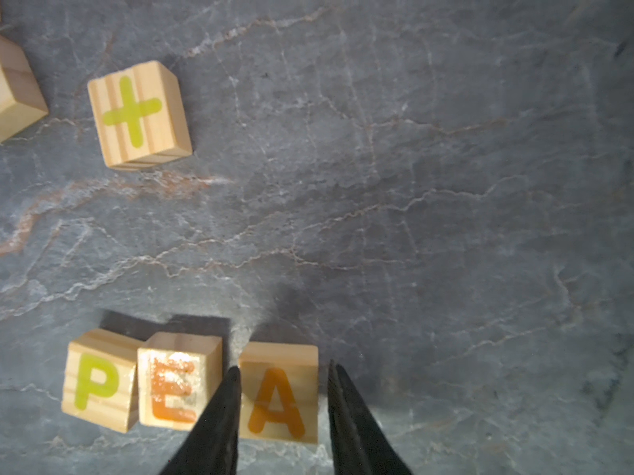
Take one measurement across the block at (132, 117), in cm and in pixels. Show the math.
True size: about 3.2 cm
Opposite edges: (96, 126), (182, 106)
Apparent size = sqrt((182 - 96)^2 + (126 - 106)^2) = 88 px
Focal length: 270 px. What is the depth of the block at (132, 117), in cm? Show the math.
Distance from the camera = focal length * true size / apparent size = 270 * 3.2 / 88 = 9.8 cm
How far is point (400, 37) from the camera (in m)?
0.10
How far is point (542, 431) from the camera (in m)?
0.10
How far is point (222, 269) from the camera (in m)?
0.11
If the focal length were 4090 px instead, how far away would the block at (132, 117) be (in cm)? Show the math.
Distance from the camera = focal length * true size / apparent size = 4090 * 3.2 / 88 = 148.7 cm
